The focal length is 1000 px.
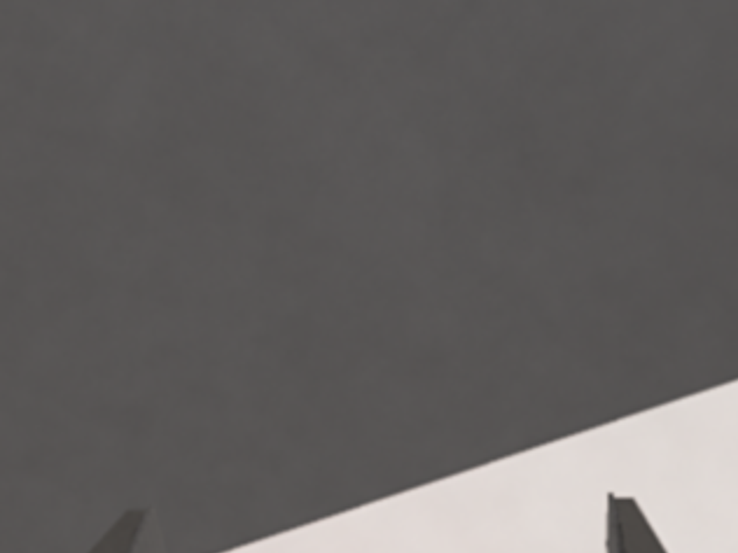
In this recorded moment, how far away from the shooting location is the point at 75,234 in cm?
35.4

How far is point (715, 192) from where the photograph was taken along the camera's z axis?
31.4 centimetres

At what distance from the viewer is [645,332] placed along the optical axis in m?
0.34

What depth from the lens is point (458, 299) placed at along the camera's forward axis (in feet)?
1.13

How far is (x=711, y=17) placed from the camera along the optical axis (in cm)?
29.1

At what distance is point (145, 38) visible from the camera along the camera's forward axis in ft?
1.05

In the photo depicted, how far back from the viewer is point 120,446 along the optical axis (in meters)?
0.39
